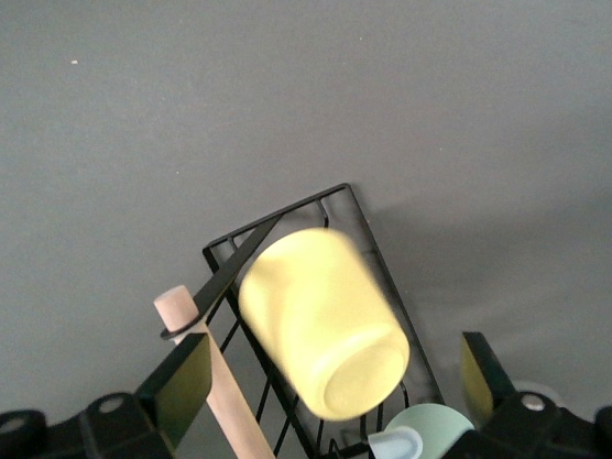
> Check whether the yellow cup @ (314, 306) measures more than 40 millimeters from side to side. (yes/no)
yes
